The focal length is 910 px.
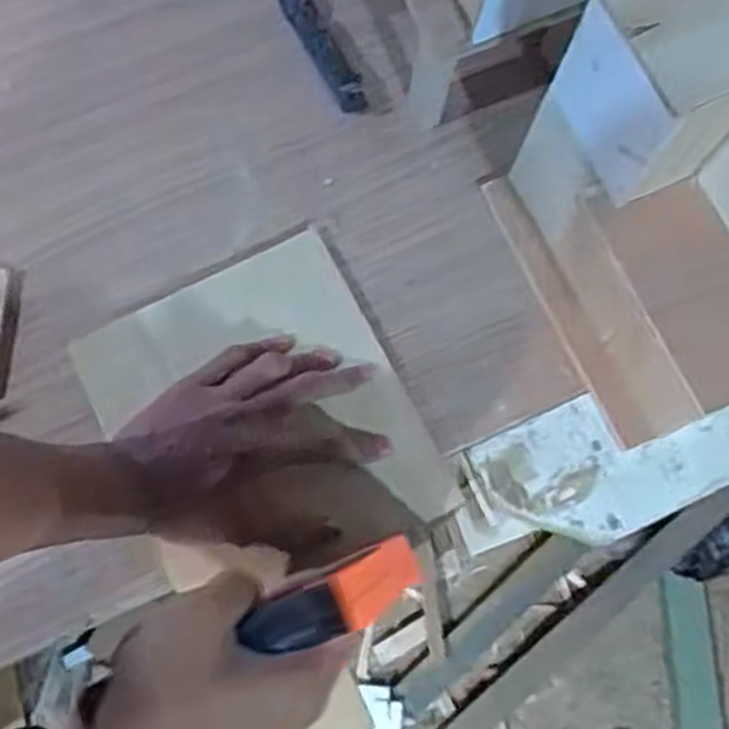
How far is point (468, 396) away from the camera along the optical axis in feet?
1.910

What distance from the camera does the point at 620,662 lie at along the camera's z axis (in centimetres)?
124.1

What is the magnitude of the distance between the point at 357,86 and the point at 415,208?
9.5cm

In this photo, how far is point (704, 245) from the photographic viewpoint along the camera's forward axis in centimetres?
49.4

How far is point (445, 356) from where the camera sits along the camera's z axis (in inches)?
23.09

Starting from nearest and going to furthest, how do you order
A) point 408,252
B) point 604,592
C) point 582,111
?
point 582,111 → point 408,252 → point 604,592

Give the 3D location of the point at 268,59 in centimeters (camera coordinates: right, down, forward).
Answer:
(-6.7, -21.4, 63.3)

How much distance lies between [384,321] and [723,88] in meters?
0.254

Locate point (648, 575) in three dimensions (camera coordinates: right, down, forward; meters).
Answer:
(0.380, 0.282, 1.246)

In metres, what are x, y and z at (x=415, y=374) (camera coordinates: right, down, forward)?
(0.032, 0.006, 0.582)

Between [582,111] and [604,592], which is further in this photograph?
[604,592]

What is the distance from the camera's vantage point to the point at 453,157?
628mm

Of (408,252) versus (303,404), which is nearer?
(303,404)

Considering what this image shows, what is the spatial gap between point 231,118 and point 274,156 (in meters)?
0.042

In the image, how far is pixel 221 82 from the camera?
24.96 inches

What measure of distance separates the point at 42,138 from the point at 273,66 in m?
0.167

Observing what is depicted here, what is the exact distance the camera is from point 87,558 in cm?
54.1

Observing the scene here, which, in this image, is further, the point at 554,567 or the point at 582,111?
the point at 554,567

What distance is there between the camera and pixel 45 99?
0.626 m

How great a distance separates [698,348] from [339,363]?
209 mm

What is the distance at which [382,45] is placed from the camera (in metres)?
0.644

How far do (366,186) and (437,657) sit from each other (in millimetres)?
807

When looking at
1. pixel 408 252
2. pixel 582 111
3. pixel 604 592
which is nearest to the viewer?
pixel 582 111
